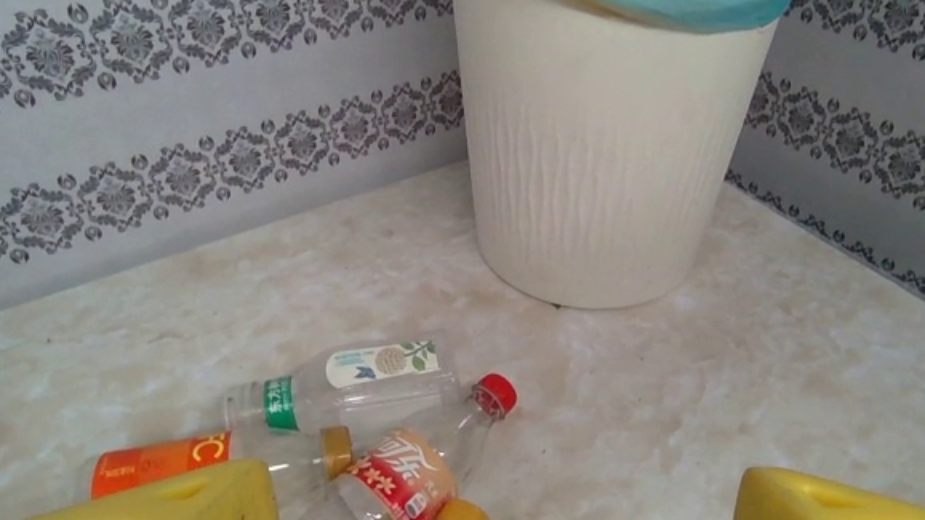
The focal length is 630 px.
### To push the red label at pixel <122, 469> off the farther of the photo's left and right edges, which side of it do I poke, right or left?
left

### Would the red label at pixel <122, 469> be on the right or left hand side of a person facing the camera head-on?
right

